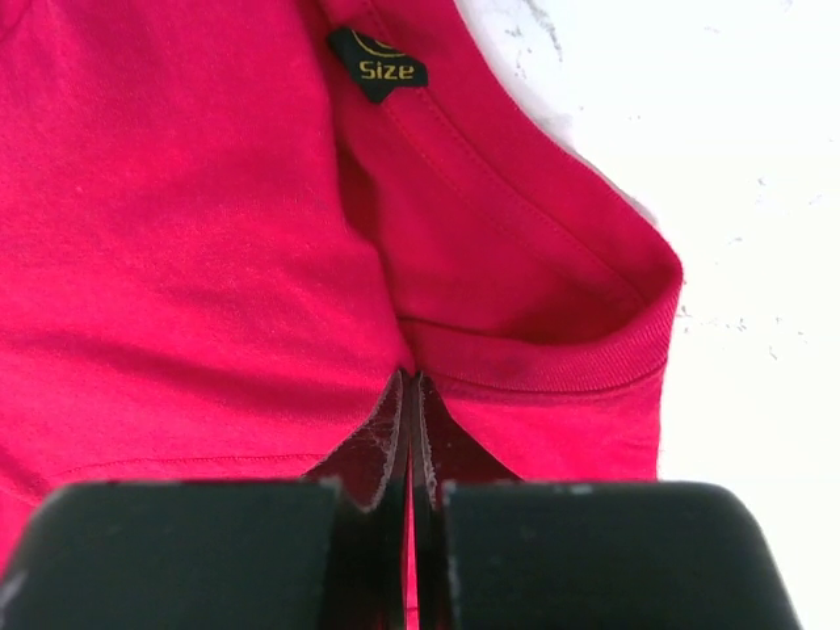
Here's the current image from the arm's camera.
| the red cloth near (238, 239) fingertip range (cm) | 6.3 |
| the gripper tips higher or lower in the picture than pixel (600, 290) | lower |
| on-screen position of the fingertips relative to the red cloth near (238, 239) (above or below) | below |
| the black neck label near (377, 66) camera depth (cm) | 10.9 |
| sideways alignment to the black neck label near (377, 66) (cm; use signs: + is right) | -0.6 |
